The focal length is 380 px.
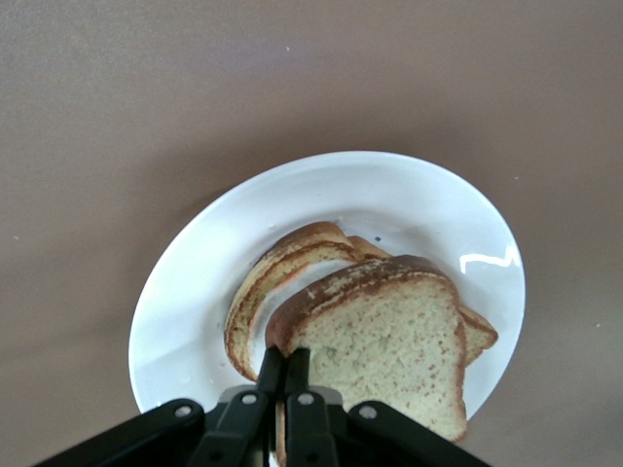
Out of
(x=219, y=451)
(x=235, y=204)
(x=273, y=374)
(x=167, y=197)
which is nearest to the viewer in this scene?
(x=219, y=451)

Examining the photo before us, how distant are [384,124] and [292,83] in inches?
2.12

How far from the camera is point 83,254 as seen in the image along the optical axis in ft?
0.627

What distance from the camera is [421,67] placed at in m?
0.196

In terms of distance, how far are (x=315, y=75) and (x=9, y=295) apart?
0.626ft

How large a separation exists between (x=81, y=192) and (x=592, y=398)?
0.420 m

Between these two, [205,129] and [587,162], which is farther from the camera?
[587,162]

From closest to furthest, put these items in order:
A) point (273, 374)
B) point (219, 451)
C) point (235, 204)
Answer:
point (219, 451)
point (273, 374)
point (235, 204)

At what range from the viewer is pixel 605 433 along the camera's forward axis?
351mm

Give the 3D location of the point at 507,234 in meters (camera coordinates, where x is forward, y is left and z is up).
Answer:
(0.202, -0.105, 0.000)

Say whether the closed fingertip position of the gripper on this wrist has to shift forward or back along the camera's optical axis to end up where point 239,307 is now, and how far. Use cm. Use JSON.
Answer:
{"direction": "forward", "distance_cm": 2.2}

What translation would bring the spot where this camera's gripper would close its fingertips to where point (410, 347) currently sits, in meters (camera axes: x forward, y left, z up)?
(0.001, -0.053, 0.010)

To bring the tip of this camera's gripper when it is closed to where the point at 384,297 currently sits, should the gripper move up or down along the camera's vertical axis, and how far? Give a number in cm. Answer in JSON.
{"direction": "up", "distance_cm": 3.4}

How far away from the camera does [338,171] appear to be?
17.7 cm

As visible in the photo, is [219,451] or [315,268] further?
[315,268]

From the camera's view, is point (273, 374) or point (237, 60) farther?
point (237, 60)

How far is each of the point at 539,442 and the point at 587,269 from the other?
17.2cm

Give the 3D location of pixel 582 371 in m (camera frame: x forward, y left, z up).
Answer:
(0.313, -0.225, -0.114)

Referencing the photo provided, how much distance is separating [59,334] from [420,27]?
24.9 cm

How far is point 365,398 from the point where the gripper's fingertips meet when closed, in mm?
36

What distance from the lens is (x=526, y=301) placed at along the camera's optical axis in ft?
0.889

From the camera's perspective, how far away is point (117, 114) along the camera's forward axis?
173 millimetres

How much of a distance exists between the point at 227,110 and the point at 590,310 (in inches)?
11.91

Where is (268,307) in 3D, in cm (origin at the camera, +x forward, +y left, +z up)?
(18.2, 2.2, -3.5)

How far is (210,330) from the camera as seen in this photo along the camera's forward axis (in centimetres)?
20.7

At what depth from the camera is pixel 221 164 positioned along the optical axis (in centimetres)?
19.1

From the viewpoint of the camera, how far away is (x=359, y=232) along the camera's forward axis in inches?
8.14
